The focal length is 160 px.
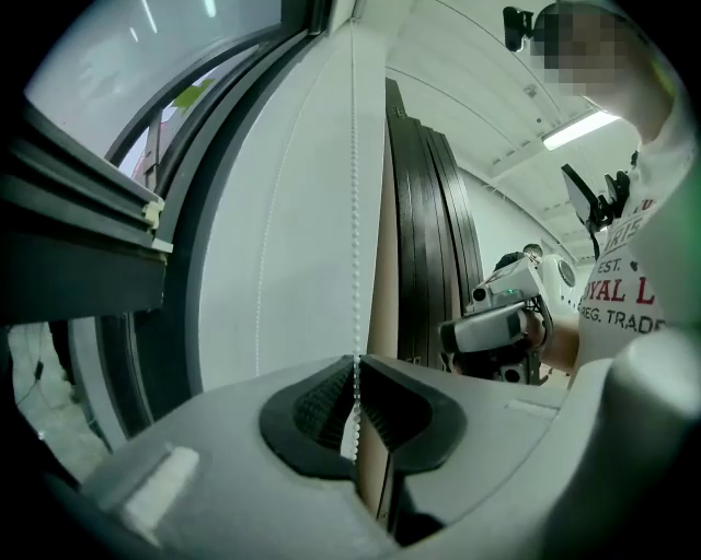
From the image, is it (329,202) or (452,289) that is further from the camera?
(452,289)

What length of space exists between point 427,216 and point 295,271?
0.434 meters

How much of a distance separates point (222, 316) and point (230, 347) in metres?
0.043

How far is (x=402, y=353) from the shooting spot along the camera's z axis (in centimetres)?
29.9

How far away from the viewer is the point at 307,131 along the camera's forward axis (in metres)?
0.231

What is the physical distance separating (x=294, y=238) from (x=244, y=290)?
97mm

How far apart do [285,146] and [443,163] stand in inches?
23.09

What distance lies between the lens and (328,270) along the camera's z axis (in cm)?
23.8

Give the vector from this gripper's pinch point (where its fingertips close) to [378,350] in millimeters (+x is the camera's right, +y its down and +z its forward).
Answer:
(39, 81, 180)

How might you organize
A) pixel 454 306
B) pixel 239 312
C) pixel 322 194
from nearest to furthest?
pixel 239 312 → pixel 322 194 → pixel 454 306

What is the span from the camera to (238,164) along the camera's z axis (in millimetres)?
200

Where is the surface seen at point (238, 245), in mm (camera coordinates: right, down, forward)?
(-157, -45, 198)

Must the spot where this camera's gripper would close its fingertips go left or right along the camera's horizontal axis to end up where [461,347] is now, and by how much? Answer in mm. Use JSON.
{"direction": "right", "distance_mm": 75}

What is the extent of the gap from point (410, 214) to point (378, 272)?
14.3 centimetres

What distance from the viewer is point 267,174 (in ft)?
0.695

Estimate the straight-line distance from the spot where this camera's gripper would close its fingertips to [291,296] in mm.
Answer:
149

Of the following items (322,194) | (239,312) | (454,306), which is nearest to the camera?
(239,312)

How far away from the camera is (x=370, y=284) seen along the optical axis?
234 mm

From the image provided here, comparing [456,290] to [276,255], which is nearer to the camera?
[276,255]

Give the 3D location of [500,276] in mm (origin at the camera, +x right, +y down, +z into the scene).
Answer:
(189, -3, 171)

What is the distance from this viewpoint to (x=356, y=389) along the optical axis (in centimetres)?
10.0

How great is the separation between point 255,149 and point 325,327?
1.015ft

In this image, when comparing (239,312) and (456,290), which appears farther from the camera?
(456,290)

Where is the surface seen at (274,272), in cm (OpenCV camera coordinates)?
(-10.7, -0.8, 21.3)

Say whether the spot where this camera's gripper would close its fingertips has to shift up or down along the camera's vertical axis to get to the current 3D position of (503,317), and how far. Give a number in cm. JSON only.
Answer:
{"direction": "up", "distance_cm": 2.1}

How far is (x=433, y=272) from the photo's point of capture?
452 millimetres

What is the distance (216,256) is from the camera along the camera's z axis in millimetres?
190
